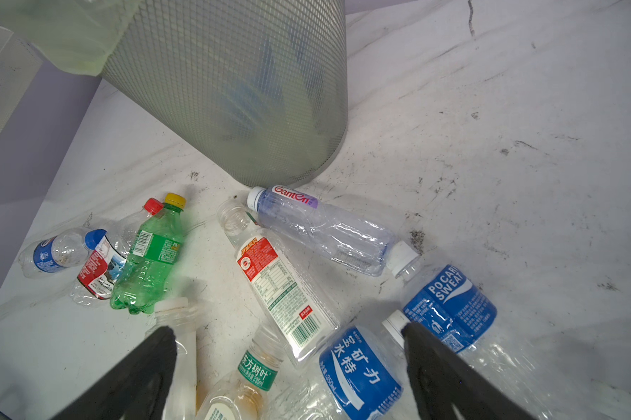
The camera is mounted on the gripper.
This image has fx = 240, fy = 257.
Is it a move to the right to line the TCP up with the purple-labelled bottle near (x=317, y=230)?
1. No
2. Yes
2. Yes
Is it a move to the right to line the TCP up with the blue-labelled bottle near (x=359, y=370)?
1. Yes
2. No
1. Yes
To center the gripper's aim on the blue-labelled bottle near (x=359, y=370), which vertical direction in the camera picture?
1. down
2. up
1. down
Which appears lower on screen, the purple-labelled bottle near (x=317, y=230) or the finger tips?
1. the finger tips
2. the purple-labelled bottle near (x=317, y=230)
1. the finger tips
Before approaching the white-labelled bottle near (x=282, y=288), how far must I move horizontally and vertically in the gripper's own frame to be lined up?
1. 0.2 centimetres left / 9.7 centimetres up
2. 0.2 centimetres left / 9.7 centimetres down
2. 0.2 centimetres left / 9.7 centimetres down
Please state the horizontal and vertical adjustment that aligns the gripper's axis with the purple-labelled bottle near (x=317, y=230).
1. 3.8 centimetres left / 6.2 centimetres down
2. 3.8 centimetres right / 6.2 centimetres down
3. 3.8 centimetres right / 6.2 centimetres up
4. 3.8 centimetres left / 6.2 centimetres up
2. 3.8 centimetres right / 6.2 centimetres down
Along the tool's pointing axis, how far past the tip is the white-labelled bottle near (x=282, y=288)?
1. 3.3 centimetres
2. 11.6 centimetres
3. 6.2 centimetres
2. 11.6 centimetres
